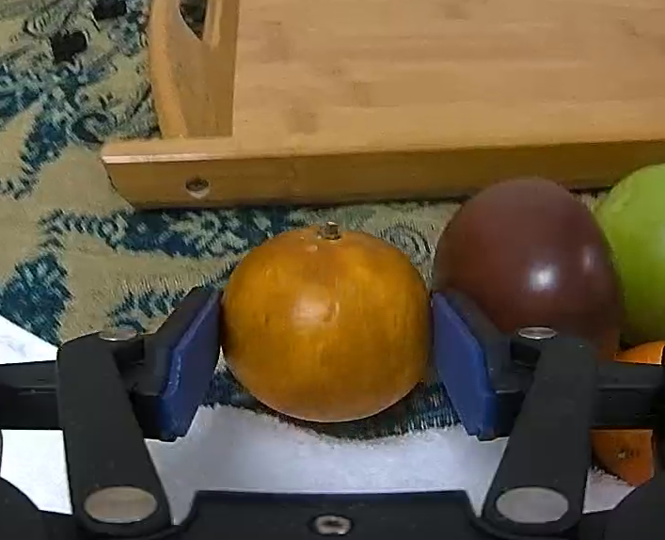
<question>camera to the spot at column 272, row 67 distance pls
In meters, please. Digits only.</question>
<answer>0.303</answer>
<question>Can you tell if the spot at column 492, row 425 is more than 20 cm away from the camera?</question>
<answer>no</answer>
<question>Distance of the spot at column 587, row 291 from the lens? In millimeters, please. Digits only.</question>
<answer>167</answer>
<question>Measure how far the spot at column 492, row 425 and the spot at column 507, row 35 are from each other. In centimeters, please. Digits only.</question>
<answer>27.8</answer>
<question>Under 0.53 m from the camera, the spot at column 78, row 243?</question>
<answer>yes</answer>
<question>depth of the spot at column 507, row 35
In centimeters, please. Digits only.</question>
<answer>33.6</answer>
